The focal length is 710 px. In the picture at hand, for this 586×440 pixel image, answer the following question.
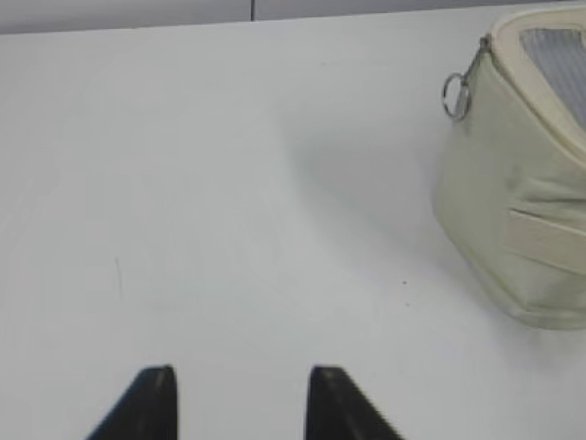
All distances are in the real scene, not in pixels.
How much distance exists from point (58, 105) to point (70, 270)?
20.1 cm

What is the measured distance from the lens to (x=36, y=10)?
2.313ft

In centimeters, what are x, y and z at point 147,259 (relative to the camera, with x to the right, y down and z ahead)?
(-10.3, 2.8, 49.9)

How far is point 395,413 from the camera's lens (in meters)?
0.422

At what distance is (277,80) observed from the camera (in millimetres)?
655

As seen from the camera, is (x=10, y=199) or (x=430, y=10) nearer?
(x=10, y=199)

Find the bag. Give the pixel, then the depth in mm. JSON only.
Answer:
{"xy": [551, 201], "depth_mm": 402}

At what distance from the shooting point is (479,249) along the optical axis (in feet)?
1.592

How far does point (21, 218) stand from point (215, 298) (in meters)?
0.170

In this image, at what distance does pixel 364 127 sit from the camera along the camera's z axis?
23.89 inches

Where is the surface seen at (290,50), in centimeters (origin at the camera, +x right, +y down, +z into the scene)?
(-0.2, -16.3, 68.9)

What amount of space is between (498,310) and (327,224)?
130mm

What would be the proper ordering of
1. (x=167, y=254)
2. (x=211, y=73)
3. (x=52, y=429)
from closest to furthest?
1. (x=52, y=429)
2. (x=167, y=254)
3. (x=211, y=73)

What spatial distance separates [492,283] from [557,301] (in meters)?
0.046

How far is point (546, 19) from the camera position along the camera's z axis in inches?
17.47

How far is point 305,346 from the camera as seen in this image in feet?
1.483

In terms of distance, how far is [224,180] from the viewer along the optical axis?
1.835 ft

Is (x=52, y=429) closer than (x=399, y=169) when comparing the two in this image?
Yes
